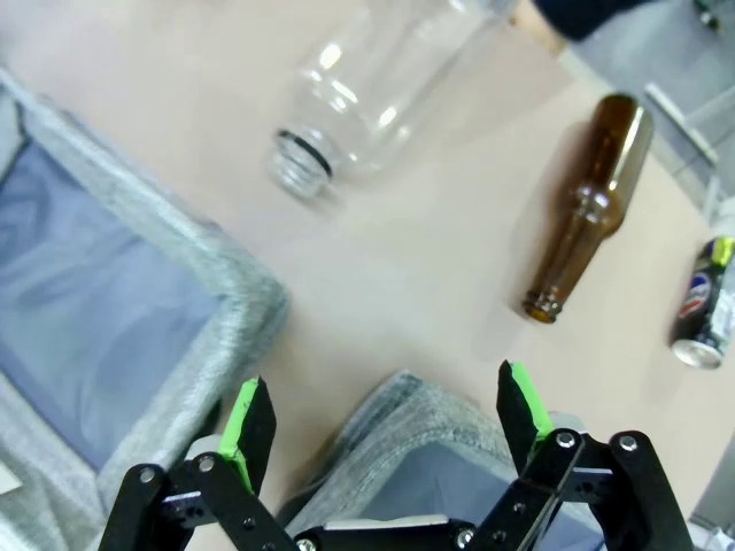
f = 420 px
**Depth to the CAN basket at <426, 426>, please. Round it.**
About 15 centimeters

